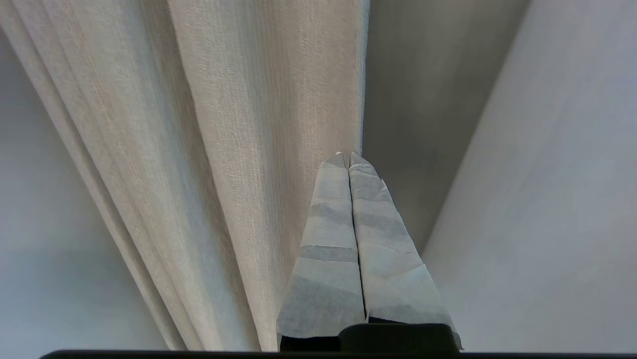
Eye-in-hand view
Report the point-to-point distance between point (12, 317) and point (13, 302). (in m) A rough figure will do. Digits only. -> 0.04
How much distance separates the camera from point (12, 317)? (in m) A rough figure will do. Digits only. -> 0.55
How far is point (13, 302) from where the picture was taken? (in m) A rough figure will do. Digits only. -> 0.54
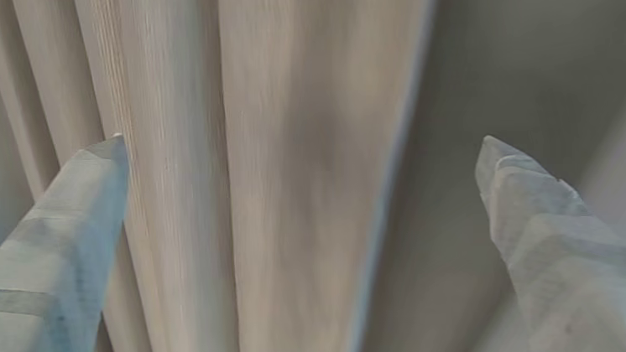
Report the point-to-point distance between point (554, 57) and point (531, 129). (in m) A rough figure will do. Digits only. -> 0.03
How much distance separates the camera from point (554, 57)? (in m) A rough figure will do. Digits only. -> 0.22
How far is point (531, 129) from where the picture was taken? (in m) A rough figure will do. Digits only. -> 0.24
